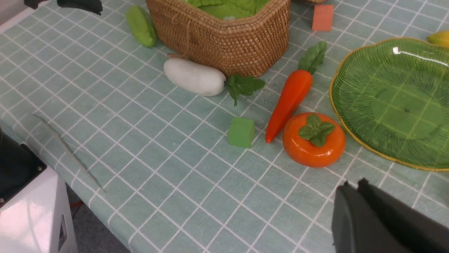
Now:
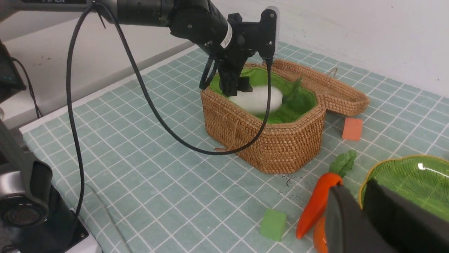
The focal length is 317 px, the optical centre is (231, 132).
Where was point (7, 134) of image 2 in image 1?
moved
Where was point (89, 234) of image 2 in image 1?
[47, 166]
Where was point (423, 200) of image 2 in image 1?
[398, 86]
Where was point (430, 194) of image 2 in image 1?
[405, 79]
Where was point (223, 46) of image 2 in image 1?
moved
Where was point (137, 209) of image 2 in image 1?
[94, 134]
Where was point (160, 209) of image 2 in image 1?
[119, 131]
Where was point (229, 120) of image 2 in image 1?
[180, 22]
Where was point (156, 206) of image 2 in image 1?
[115, 128]
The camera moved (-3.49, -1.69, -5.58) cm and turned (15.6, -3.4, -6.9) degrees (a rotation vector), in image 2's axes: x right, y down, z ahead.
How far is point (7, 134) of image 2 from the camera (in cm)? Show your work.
Same point in image 1: it moved, so can't triangulate
Depth by eye ≈ 46.3 cm
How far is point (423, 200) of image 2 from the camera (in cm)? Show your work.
Same point in image 1: (398, 86)
Lens distortion: small
Corrected for the turn = (398, 86) rotated by (-15.6, 3.4, 6.9) degrees = (423, 195)
Disparity in y = 195 - 200 = -5 px, too small to triangulate
Depth by eye ≈ 57.8 cm
